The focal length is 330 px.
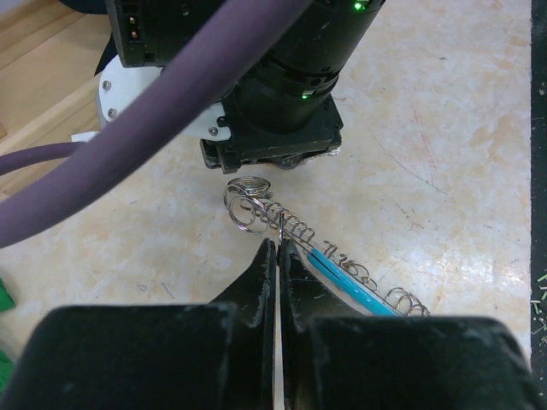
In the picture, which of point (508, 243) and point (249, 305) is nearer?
point (249, 305)

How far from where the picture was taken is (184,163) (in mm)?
352

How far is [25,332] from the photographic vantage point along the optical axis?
298mm

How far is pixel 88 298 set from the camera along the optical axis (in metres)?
0.304

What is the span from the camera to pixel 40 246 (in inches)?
13.20

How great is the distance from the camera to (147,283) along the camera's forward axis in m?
0.301

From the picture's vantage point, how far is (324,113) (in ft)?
0.773

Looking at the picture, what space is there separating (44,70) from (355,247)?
0.471 m

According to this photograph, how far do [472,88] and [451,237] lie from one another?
0.168m

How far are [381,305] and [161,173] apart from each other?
0.250 metres

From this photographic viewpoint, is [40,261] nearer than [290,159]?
No

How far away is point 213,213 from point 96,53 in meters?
0.310

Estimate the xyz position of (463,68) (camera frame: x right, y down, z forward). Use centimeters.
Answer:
(19.7, -14.5, 35.0)

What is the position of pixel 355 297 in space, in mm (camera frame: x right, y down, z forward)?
(62, 73, 266)

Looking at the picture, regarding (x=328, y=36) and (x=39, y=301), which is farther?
(x=39, y=301)

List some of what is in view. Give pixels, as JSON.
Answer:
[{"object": "keyring", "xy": [342, 257]}]

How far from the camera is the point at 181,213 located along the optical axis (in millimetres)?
327

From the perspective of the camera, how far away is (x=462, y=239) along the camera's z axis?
0.276 metres
